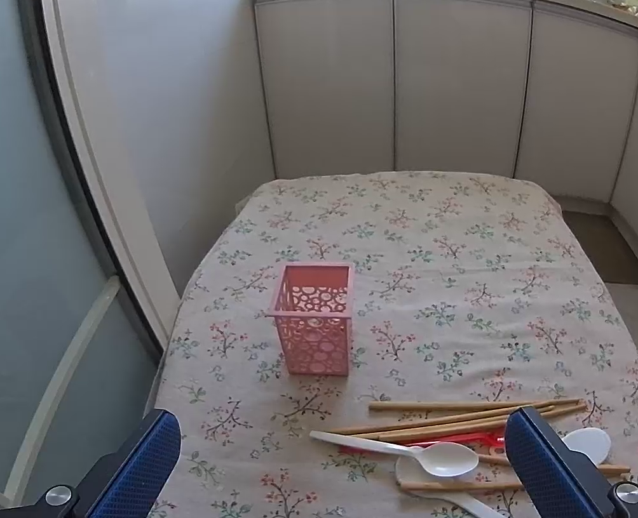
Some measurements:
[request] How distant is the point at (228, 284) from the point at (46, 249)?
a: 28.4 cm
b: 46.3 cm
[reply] a: 28.4 cm
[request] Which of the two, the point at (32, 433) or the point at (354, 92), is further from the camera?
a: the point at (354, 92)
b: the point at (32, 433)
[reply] a: the point at (354, 92)
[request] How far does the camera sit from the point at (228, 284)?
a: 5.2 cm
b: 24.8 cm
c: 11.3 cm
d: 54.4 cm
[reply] d: 54.4 cm
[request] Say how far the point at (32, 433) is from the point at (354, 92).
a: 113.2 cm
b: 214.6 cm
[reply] a: 113.2 cm
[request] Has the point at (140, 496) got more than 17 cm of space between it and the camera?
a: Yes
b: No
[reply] b: No
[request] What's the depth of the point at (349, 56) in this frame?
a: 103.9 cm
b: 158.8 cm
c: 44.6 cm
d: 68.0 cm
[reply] a: 103.9 cm
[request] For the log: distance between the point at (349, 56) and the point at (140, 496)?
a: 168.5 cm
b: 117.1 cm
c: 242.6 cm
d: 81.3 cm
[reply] b: 117.1 cm
